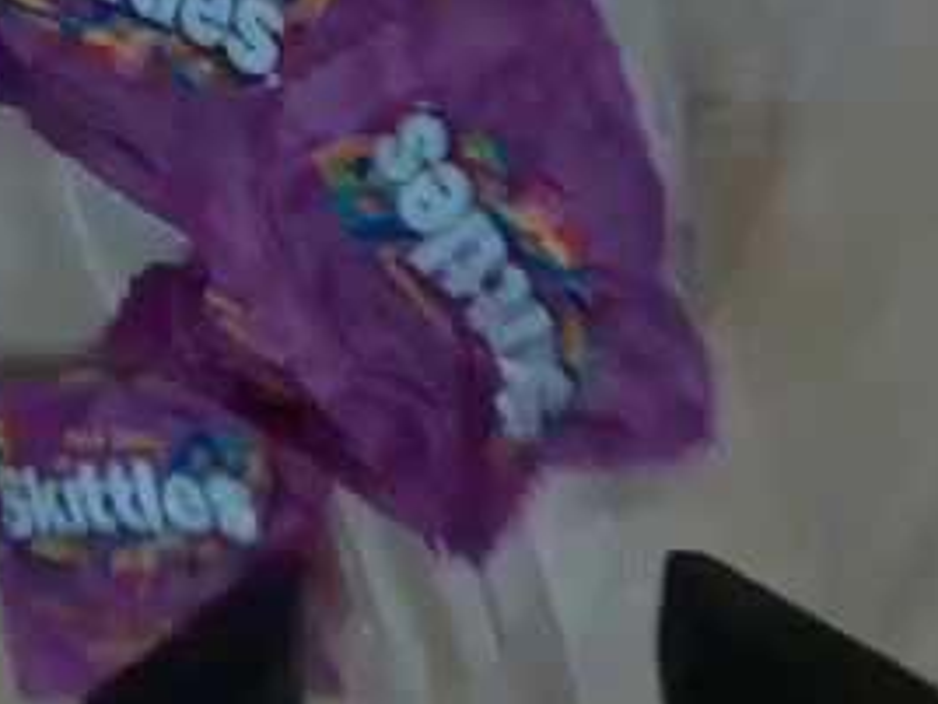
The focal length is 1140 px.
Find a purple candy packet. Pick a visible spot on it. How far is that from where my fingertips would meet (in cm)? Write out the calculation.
Where the fingertips would meet: pixel (461, 597), depth ≈ 10.9 cm
Purple candy packet: pixel (428, 225), depth ≈ 17.4 cm
Forward = object depth − fingertip depth = 17.4 − 10.9 = 6.5 cm
Right of the fingertips ≈ 0.1 cm
Down from the fingertips ≈ -4.5 cm
Distance = √(forward² + right² + down²) = √(6.5² + 0.1² + (-4.5)²) = 7.9 cm
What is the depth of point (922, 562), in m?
0.208
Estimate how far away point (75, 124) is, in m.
0.186
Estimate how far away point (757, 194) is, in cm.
19.2
